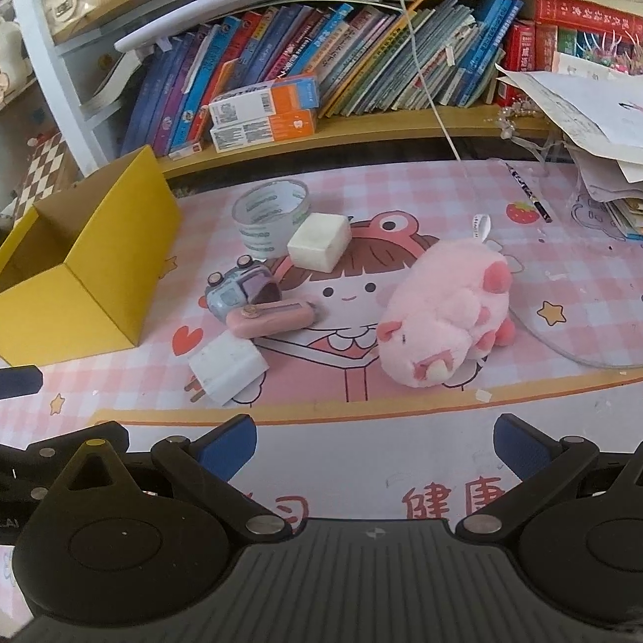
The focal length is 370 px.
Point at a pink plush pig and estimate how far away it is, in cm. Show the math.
Location: (445, 317)
Edge pixels: (378, 351), (509, 271)
Apparent size = √((509 - 378)² + (351 - 271)²) = 153 px
Real size ≈ 9.7 cm
Depth = focal length · real size / apparent size = 370 · 9.7 / 153 = 23.5 cm
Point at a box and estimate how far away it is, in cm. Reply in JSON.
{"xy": [89, 277], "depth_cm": 24.3}
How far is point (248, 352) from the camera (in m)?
0.26
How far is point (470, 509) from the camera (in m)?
0.20
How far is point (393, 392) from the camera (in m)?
0.26
